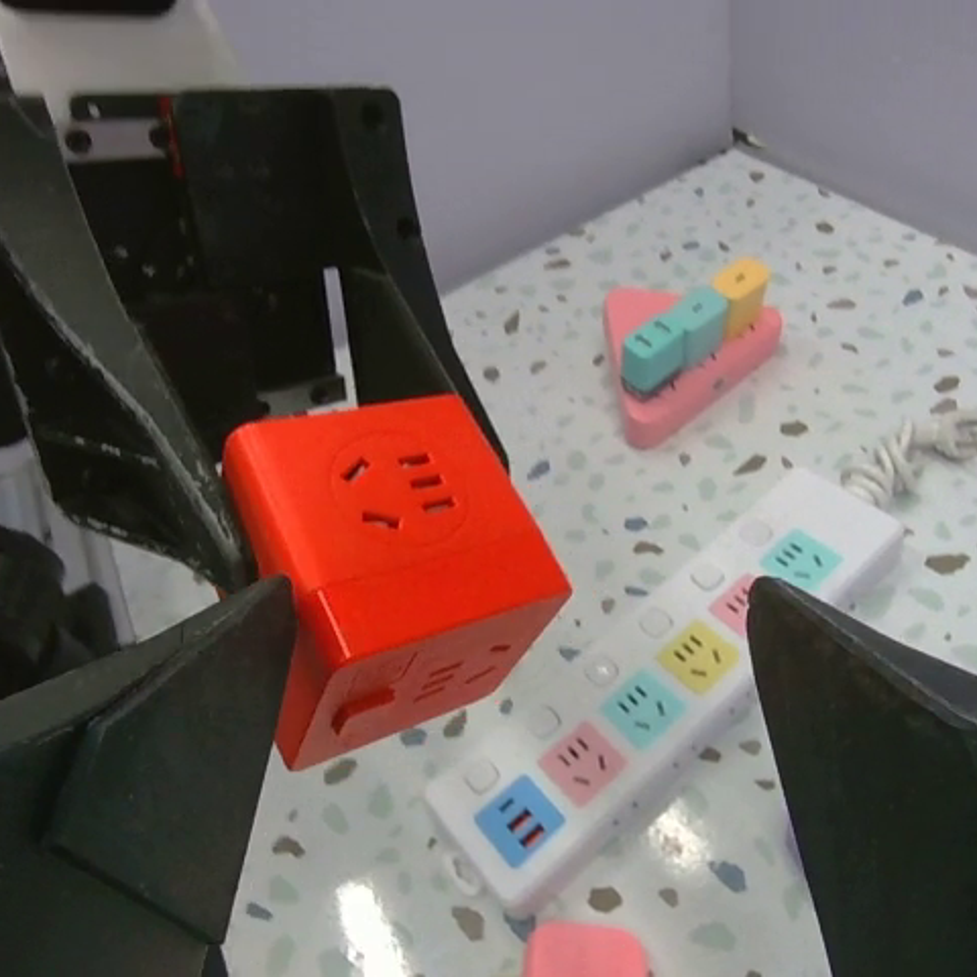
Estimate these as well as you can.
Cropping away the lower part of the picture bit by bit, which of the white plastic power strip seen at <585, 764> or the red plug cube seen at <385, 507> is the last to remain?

the red plug cube

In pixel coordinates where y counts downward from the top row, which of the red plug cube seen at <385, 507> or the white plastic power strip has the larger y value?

the white plastic power strip

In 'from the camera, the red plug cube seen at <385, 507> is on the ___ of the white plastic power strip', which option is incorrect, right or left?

right

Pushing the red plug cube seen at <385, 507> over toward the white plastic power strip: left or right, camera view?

right

